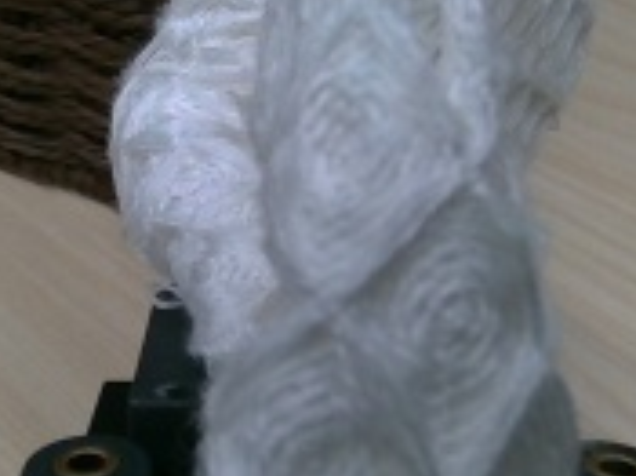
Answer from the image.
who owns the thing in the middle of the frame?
Can't tell from the photo.
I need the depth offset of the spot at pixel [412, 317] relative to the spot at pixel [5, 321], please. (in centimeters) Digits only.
-12.0
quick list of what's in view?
A whitish textured cloth, something brown and woven, a pale wood-grain surface and black gripper parts.
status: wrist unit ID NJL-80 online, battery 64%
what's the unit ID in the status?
The wrist unit ID is NJL-80.
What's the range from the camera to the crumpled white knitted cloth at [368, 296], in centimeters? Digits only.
6.4
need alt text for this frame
Close-up of a pale cloth with a swirling raised texture in front of a robot gripper, over a light wood-grain surface.
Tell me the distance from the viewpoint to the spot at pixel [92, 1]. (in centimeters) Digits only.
17.5
